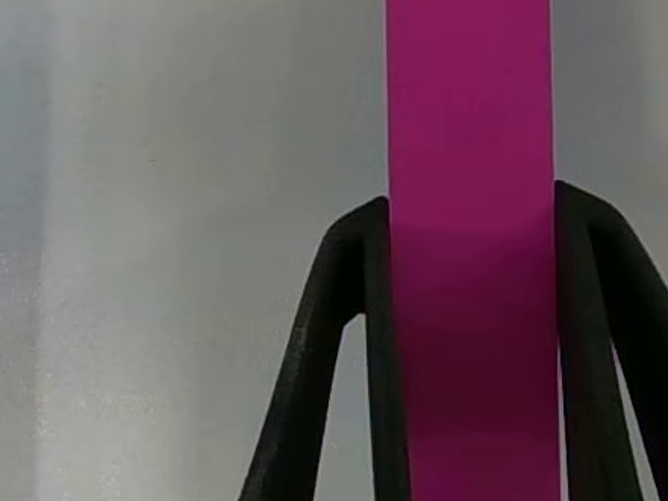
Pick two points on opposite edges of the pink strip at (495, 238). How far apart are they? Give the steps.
Actual span ≈ 2.0 cm
Endpoints: (390, 242), (555, 237)
Apparent span = sqrt((555 - 390)^2 + (242 - 237)^2) = 165 px
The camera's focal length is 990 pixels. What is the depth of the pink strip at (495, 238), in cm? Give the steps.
Depth = focal length * actual span / apparent span = 990 * 2.0 / 165 = 12.0 cm
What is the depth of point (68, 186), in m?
0.140
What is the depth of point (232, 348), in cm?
14.0
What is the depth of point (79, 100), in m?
0.138
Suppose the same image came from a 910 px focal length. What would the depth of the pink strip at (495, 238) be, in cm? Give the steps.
Depth = focal length * actual span / apparent span = 910 * 2.0 / 165 = 11.0 cm
